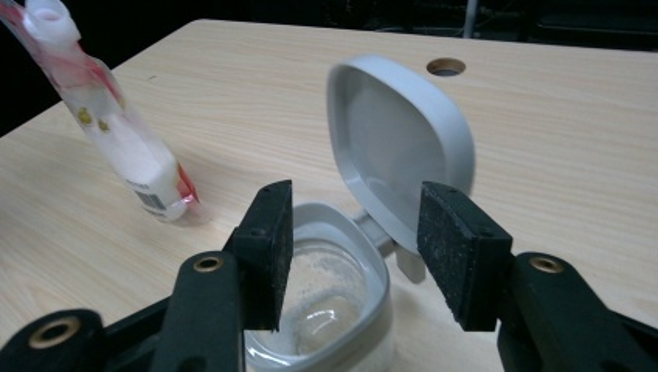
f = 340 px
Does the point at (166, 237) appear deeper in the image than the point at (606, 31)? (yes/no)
No
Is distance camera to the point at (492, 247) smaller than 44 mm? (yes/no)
No
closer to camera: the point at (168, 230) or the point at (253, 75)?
It looks like the point at (168, 230) is nearer.
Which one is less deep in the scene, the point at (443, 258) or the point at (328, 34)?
Looks like the point at (443, 258).
